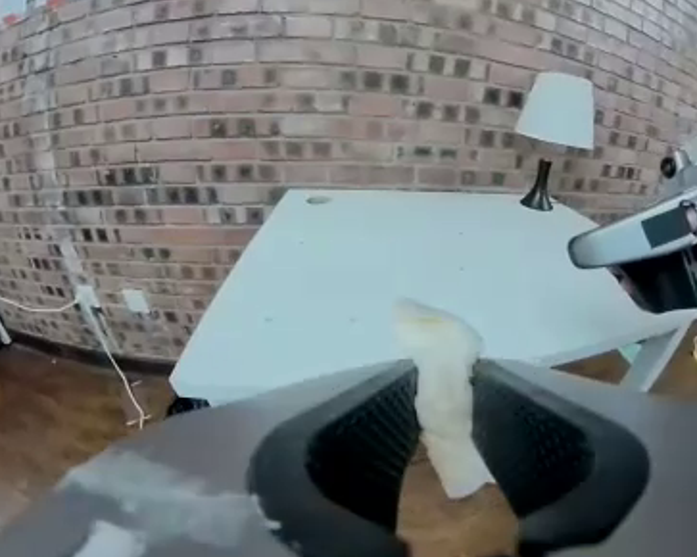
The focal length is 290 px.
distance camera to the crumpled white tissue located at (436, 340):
11.6 cm
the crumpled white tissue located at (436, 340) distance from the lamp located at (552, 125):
67.9 cm
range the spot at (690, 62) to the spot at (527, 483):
151.7 cm
